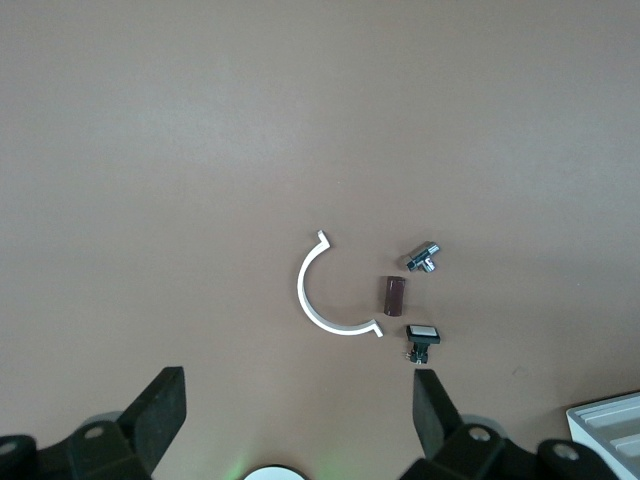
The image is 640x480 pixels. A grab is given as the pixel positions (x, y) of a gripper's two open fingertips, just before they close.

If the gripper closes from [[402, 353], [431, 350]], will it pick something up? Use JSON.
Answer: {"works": true}

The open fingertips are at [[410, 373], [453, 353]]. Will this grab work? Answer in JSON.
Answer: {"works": false, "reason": "misses"}

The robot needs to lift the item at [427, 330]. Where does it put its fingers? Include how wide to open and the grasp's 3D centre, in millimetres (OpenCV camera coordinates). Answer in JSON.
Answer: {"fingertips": [[400, 353], [444, 333]], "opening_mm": 81, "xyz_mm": [166, 166, 650]}

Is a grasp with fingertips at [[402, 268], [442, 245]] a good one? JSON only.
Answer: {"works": true}

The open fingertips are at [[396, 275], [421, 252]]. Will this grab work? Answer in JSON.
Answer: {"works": false, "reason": "finger_hits_object"}

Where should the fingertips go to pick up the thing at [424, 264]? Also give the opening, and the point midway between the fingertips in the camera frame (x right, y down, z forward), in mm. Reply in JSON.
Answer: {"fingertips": [[414, 245], [434, 273]], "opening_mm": 58, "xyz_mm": [165, 25, 630]}

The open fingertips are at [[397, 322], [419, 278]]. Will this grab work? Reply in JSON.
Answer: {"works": false, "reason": "slips"}

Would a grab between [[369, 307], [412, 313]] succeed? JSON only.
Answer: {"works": true}

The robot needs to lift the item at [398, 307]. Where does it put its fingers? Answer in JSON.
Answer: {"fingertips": [[378, 293], [407, 296]]}

